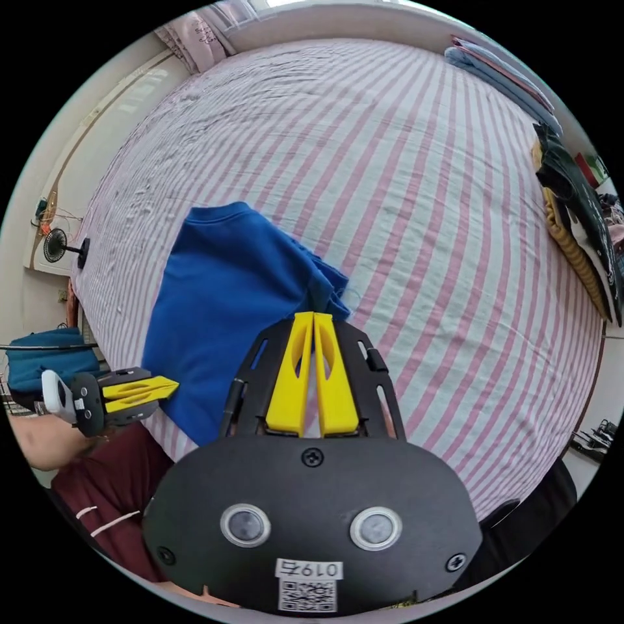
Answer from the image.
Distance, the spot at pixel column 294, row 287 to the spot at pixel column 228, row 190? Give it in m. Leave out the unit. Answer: 0.231
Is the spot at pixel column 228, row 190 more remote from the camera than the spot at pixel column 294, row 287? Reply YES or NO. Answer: YES.
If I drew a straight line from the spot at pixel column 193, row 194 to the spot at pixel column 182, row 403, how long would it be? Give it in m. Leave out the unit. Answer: 0.402
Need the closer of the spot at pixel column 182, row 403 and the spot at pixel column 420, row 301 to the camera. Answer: spot at pixel column 420, row 301
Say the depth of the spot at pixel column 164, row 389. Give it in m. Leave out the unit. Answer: 0.242
